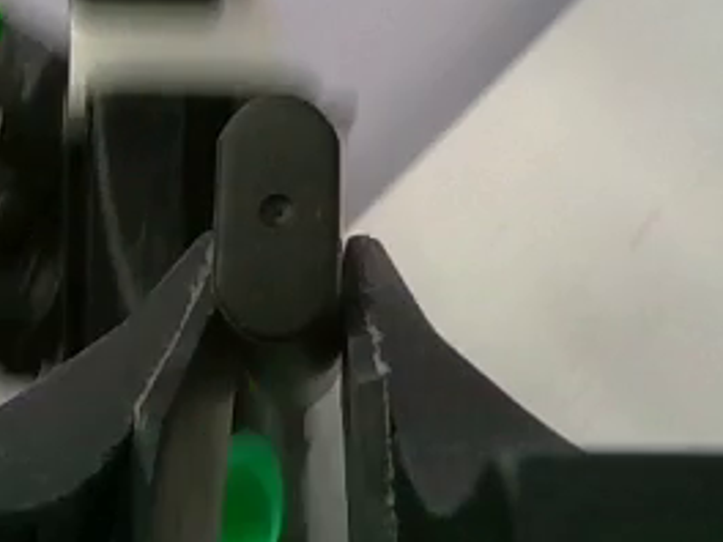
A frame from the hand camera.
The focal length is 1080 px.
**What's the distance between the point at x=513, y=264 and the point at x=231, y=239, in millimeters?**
Roughly 578 millimeters.

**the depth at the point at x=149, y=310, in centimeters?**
About 11.5 centimeters from the camera.

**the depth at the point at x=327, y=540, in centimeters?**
Depth: 64.1 centimeters.

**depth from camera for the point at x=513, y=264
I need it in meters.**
The camera is 0.663 meters from the point at x=513, y=264.

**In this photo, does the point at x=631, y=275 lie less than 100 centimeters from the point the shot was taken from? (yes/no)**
yes

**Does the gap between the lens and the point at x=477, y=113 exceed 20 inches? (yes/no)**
yes

